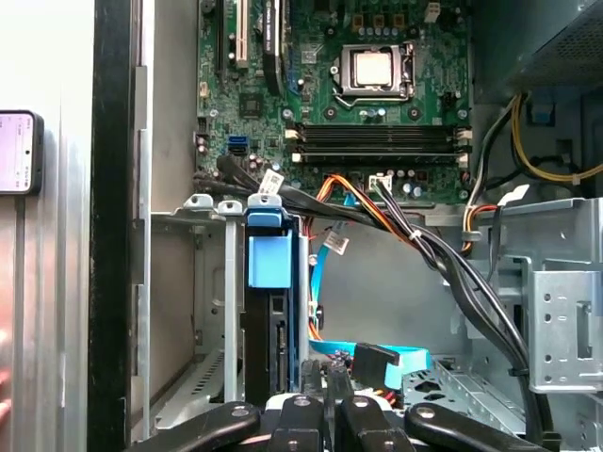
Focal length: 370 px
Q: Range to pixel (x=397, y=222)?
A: Approx. 279 mm
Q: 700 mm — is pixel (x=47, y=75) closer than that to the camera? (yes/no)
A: Yes
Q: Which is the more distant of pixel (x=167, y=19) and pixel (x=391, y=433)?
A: Pixel (x=167, y=19)
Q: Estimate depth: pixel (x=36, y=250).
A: Approx. 350 mm
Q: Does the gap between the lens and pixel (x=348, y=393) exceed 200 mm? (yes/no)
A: No
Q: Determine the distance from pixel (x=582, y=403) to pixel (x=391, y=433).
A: Approx. 171 mm
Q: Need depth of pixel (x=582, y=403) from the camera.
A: Approx. 196 mm
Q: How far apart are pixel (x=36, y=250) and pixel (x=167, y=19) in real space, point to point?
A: Approx. 246 mm
